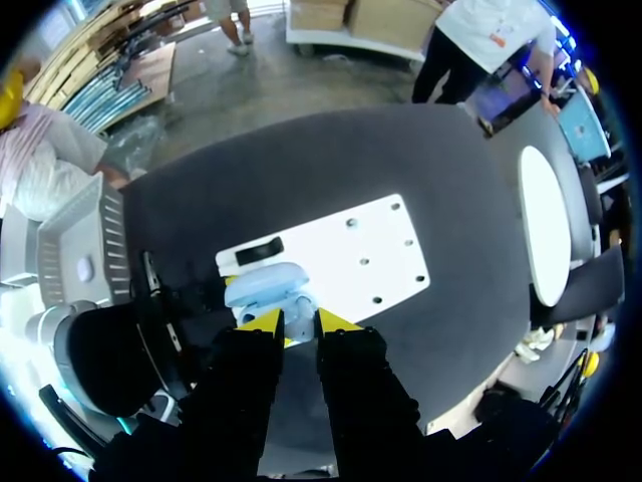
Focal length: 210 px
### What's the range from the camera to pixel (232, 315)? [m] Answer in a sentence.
Seen from the camera, pixel (232, 315) lies at a depth of 0.271 metres.

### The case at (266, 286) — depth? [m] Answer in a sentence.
The estimated depth of the case at (266, 286) from the camera is 0.104 metres.

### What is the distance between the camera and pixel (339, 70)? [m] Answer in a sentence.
From the viewpoint of this photo, pixel (339, 70) is 1.165 metres away.

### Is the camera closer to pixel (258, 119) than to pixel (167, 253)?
No

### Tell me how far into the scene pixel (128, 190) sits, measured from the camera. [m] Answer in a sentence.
Pixel (128, 190) is at a depth of 0.285 metres.

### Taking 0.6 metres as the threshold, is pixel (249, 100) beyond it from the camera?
Yes

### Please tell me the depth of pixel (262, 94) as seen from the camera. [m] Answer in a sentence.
Judging by eye, pixel (262, 94) is 1.106 metres from the camera.

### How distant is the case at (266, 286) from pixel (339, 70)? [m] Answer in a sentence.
Pixel (339, 70) and the case at (266, 286) sit about 1.607 metres from each other.

